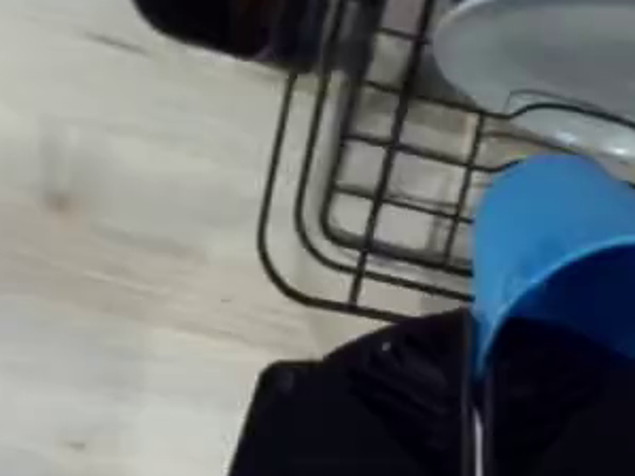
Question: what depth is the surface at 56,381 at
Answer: Roughly 440 mm from the viewpoint.

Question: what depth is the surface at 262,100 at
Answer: Roughly 413 mm from the viewpoint.

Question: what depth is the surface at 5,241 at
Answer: Roughly 433 mm from the viewpoint.

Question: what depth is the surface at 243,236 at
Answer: Roughly 422 mm from the viewpoint.

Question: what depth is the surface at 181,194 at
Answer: Roughly 422 mm from the viewpoint.

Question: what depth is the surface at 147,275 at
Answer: Roughly 429 mm from the viewpoint.

